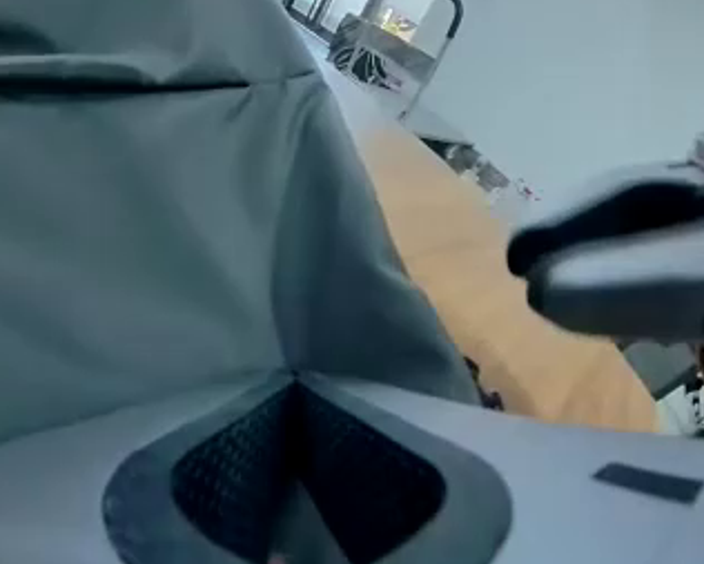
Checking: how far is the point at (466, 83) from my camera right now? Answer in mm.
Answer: Depth: 2379 mm.
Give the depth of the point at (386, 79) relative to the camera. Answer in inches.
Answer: Close to 97.6 in.
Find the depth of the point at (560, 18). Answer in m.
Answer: The point at (560, 18) sits about 1.784 m away.
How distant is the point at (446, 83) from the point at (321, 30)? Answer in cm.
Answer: It's about 219.2 cm.
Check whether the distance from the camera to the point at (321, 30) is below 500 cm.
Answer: yes
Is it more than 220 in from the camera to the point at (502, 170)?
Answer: no
